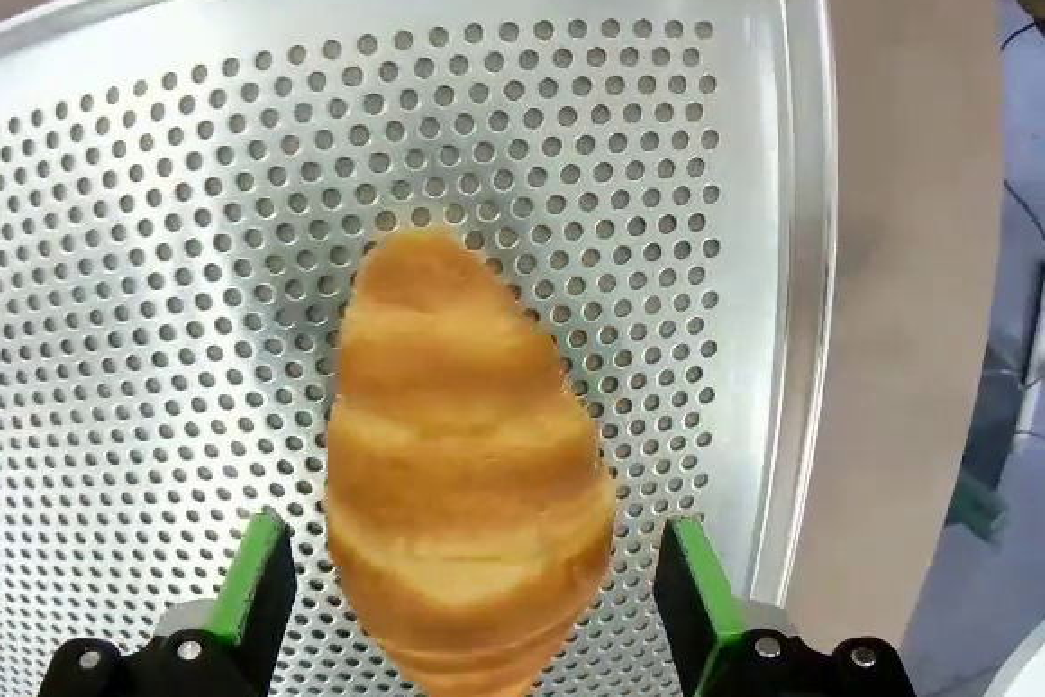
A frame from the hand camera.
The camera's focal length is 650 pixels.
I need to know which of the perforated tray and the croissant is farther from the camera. the perforated tray
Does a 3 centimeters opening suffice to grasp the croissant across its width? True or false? false
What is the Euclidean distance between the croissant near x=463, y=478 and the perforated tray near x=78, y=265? 11.4 centimeters
